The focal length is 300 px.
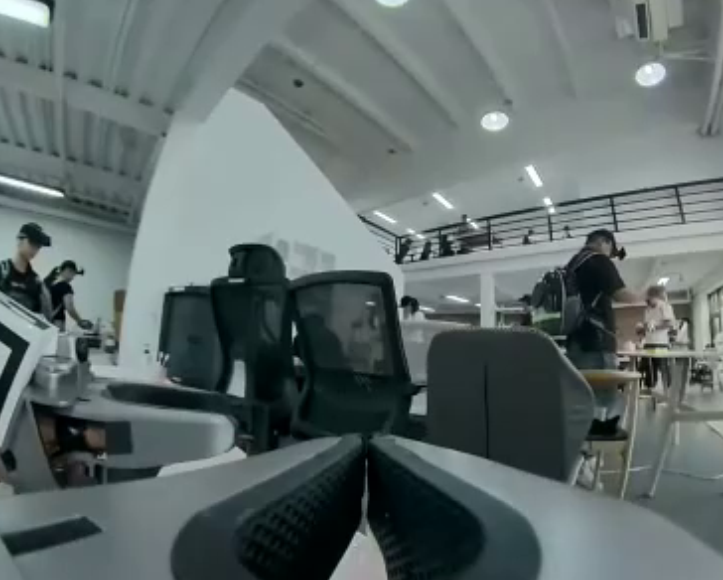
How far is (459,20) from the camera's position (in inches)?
141.55

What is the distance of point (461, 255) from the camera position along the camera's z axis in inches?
237.58

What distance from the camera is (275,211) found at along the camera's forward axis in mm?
3093

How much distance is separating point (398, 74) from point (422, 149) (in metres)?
2.077

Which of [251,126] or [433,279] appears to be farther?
[433,279]

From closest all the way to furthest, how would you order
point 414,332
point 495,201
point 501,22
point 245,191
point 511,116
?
1. point 414,332
2. point 245,191
3. point 501,22
4. point 511,116
5. point 495,201

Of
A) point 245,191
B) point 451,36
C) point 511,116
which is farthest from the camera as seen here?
point 511,116

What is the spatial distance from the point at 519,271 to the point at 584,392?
5459mm

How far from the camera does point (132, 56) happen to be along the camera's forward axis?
151.3cm

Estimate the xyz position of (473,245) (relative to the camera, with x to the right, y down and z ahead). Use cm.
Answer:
(249.0, -99.1, 635.5)

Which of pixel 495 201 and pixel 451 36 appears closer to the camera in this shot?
pixel 451 36

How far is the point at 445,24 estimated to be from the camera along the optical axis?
385.3 cm

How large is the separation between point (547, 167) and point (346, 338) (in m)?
6.258

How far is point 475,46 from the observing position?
3.992 m

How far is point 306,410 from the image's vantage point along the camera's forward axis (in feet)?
3.614

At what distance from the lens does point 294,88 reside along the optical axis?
4999 millimetres

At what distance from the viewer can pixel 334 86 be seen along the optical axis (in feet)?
16.191

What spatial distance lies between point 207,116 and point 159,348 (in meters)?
1.721

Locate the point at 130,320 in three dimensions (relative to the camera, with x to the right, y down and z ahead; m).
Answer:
(-1.485, 0.201, 1.657)

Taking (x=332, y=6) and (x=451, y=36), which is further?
(x=451, y=36)

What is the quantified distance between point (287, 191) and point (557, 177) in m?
5.236

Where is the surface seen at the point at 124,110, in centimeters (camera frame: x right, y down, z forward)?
(-202.1, -150.8, 192.8)

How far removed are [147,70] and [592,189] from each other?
675.0cm
